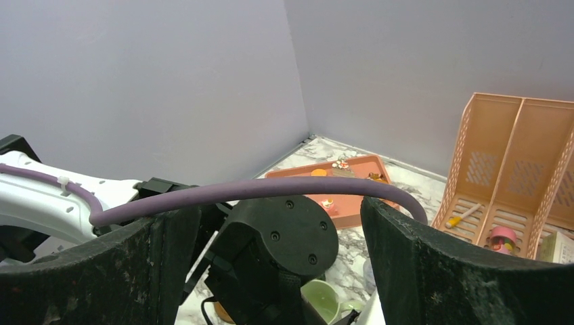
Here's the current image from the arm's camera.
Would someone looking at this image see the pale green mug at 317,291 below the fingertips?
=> yes
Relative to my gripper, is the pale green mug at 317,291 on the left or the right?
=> right
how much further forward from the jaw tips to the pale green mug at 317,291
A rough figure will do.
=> 82 mm
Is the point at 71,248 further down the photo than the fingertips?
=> yes
